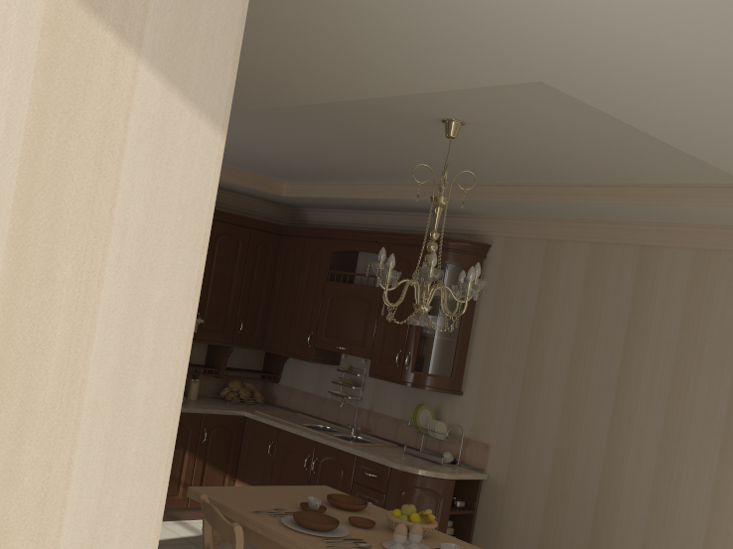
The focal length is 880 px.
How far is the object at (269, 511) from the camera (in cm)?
396.5
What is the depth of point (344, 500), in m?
4.27
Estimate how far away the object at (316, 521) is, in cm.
380.3
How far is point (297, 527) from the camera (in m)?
3.80
